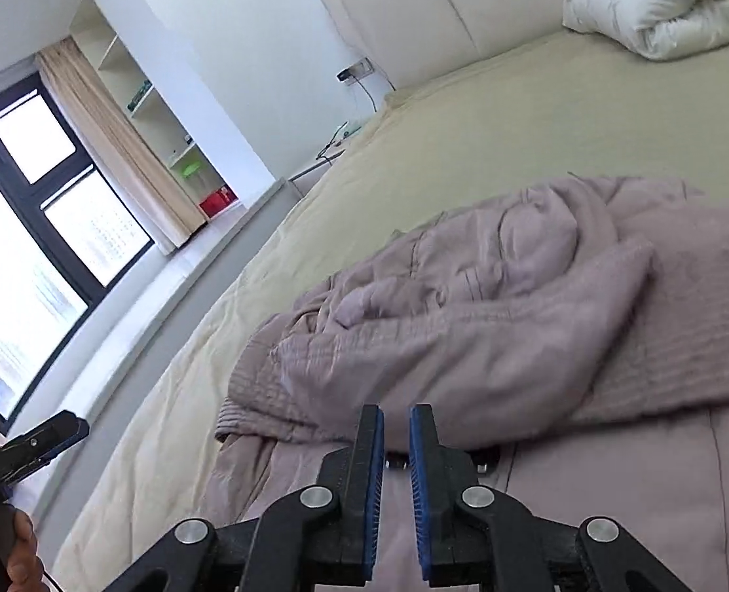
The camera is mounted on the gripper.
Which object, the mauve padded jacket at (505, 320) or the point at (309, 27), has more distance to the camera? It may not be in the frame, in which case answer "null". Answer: point at (309, 27)
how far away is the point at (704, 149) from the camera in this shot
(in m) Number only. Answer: 0.369
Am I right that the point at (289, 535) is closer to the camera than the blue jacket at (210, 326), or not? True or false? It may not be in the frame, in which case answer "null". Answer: null
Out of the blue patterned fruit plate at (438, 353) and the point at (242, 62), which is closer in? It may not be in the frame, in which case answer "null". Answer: null
